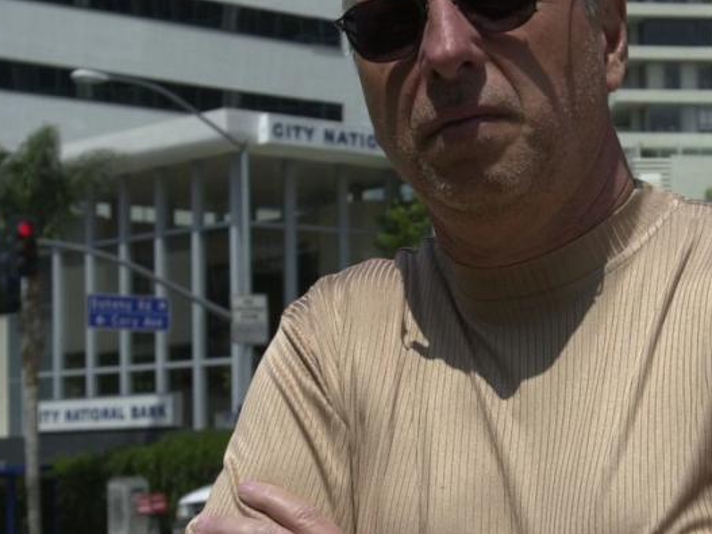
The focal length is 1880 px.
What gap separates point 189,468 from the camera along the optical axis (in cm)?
4035

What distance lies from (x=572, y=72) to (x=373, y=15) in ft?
0.82

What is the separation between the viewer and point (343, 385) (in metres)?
2.33

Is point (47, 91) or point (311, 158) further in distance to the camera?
point (47, 91)

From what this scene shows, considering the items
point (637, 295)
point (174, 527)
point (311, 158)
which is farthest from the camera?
point (311, 158)

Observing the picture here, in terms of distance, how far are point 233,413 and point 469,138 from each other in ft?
154

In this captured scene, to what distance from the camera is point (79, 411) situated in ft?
158

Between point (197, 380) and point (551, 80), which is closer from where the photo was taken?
point (551, 80)

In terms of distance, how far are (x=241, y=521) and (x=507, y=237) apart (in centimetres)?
47

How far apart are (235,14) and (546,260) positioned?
6690 cm

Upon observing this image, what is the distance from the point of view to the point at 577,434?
2.07 meters

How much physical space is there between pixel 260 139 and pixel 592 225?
45601 mm

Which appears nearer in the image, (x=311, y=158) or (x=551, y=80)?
(x=551, y=80)

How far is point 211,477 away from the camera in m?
38.4

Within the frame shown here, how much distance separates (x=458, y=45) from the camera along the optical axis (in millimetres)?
2180

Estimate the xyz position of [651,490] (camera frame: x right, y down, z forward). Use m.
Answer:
(0.32, 0.24, 2.03)

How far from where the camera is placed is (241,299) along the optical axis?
34215 mm

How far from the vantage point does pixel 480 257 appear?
225 cm

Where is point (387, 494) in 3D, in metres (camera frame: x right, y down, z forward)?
(0.04, 0.27, 2.21)

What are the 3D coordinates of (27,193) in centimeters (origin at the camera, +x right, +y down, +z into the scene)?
(-805, -180, 4731)

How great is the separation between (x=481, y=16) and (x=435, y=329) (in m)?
0.38

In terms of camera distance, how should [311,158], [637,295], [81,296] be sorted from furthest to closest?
[81,296] > [311,158] > [637,295]

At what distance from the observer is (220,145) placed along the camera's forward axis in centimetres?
5040
